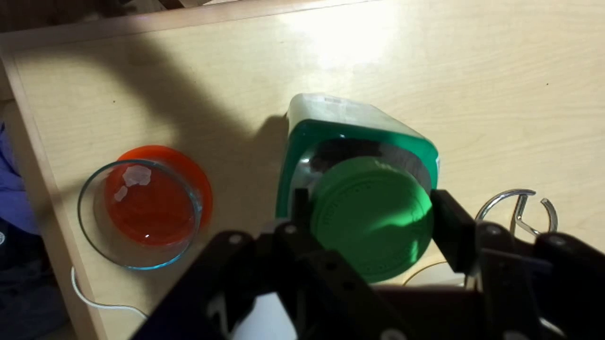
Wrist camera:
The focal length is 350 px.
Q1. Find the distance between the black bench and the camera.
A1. Not in this picture

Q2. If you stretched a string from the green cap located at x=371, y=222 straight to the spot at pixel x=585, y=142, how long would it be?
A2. Around 56.6 centimetres

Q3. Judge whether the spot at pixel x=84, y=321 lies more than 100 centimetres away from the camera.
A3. No

